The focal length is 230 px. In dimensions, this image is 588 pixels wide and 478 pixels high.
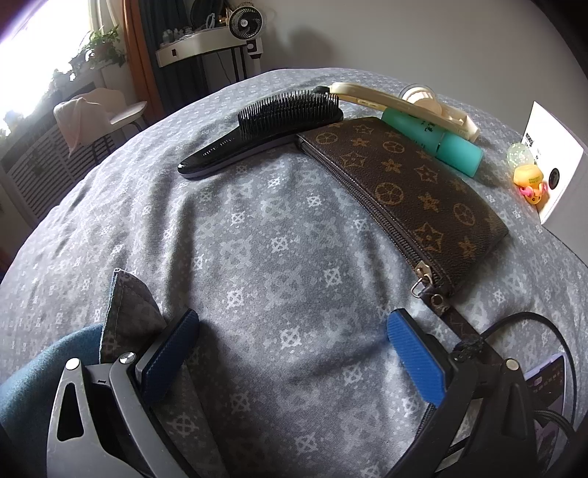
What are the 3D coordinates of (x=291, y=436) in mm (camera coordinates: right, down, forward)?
(0, 83, 71)

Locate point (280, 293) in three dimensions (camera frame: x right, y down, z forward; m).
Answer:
(-0.005, 0.026, 0.114)

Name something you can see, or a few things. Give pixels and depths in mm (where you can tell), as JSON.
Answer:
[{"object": "phone case", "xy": [364, 99], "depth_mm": 149}, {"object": "white box", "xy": [559, 166]}, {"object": "bed cover", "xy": [257, 228], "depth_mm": 141}]

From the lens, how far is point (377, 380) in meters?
0.082

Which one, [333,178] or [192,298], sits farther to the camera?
[333,178]

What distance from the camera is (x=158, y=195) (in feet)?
0.558

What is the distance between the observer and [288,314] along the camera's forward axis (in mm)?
107

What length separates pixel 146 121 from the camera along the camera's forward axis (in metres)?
1.135

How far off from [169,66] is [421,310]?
1926 millimetres

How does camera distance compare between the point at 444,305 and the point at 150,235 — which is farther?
the point at 150,235

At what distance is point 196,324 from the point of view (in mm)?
102

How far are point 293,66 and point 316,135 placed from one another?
1277mm

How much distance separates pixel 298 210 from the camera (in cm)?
14.8

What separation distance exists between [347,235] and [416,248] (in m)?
0.043

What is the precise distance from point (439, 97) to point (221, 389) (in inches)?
21.50

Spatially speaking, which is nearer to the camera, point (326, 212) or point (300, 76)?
point (326, 212)

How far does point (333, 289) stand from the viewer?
113 millimetres

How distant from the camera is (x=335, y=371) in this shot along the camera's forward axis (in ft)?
0.288
